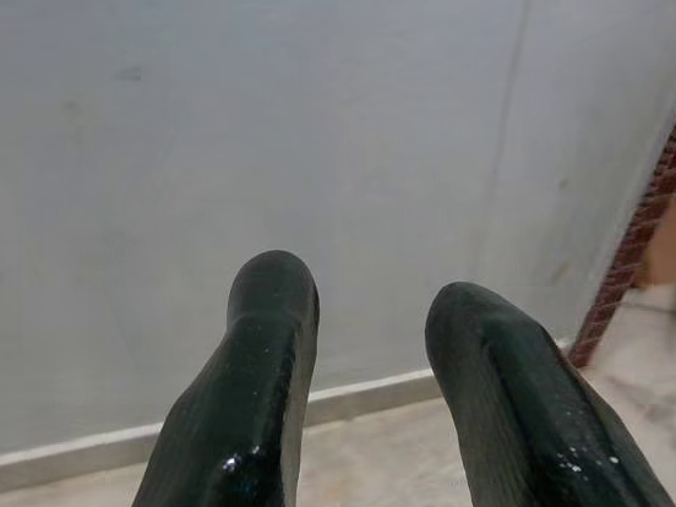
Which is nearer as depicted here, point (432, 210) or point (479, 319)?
point (479, 319)

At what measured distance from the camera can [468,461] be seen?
0.081 meters

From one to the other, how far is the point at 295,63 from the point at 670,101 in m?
0.631

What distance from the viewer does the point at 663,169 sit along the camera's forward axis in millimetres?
808

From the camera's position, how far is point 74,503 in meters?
0.831

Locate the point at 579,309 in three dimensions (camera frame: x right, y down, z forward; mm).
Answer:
(492, 114, 1000)

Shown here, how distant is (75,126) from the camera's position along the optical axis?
20.83 inches

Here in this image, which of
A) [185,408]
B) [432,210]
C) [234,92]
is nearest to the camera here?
[185,408]

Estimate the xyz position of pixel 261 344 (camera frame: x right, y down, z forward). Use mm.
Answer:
(-11, 13, 68)

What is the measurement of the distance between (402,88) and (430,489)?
0.669 meters

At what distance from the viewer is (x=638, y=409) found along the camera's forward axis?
1.005 m

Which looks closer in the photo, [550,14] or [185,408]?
[185,408]

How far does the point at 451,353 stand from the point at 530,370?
0.084ft

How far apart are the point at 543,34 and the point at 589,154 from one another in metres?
0.246

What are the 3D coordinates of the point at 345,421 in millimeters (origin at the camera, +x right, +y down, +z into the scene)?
(15, 327, 954)

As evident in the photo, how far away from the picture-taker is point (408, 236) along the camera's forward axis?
2.524ft

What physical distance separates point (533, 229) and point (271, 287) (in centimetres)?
83.3

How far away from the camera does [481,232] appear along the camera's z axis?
81.3cm

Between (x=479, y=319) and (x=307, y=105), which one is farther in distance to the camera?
(x=307, y=105)

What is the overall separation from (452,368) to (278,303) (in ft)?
0.111

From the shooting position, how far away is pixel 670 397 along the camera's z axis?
3.398ft

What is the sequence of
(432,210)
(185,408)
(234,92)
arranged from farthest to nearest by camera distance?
(432,210), (234,92), (185,408)

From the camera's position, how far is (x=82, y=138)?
1.766ft
